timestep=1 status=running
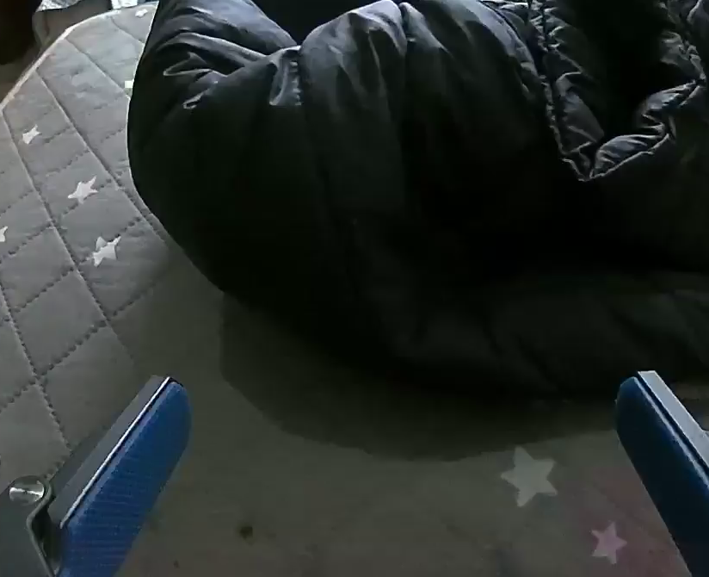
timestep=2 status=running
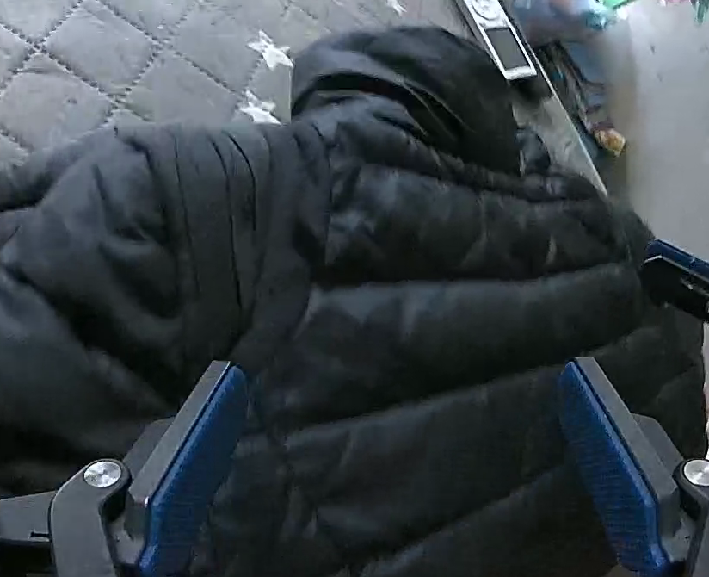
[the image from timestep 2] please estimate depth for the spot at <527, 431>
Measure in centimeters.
About 23.9 centimetres.
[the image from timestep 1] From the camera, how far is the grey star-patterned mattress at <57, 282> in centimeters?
About 33.5 centimetres.
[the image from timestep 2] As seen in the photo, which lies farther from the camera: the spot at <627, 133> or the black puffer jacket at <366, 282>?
The spot at <627, 133>.
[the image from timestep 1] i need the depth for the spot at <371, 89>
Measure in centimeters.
About 19.5 centimetres.
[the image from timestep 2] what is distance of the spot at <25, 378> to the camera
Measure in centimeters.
About 12.9 centimetres.
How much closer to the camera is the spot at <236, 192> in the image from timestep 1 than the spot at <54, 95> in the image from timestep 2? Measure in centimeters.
4.9 centimetres.
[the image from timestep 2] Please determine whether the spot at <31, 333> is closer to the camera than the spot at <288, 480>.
Yes.
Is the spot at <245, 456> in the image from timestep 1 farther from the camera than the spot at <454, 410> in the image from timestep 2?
Yes.
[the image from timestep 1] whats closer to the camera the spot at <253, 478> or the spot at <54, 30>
The spot at <253, 478>.
